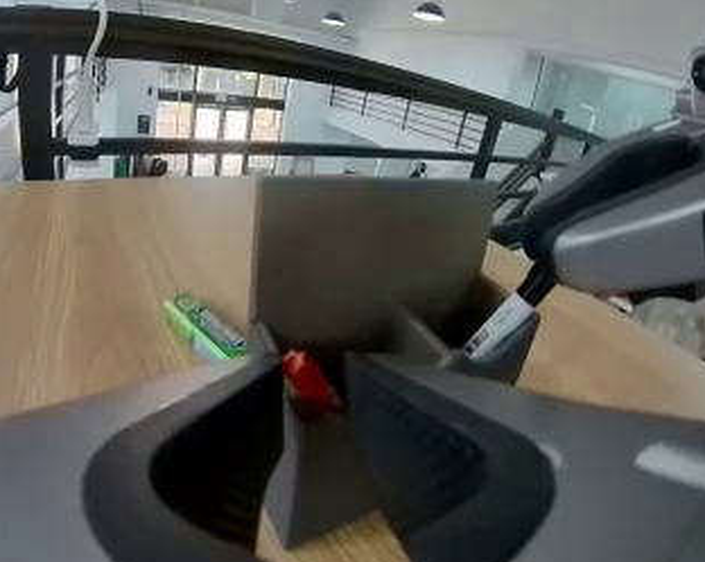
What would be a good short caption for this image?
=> Two robot grippers at a grey desktop box
Who's farther from the camera here, the green eraser-like bar at (204, 326) or the point at (364, 251)?
=> The green eraser-like bar
Estimate how far from the lens the surface at (376, 224) is. Give it in cm.
=> 15.5 cm
When you look at this photo, can you tell me which of the two, the surface at (134, 102) or the surface at (236, 281), is positioned farther away from the camera that took it?
=> The surface at (134, 102)
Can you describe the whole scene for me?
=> Dark gripper fingers reach in from the bottom toward a grey compartmented box on a light wooden table, with a small red item between them. Another gripper on the right is at a black and white stick-like item in the box, and a green packet lies on the table to the left. Behind the table are a black railing and a bright, white-walled interior with glass doors below.
In three-dimensional space, how far apart are the point at (364, 251) and the green eraser-like bar at (204, 326) (cm)?
=> 15.2 cm
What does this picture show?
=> Robot grippers are working around a dark grey box with compartments on a wooden table, with a small green packet lying nearby.
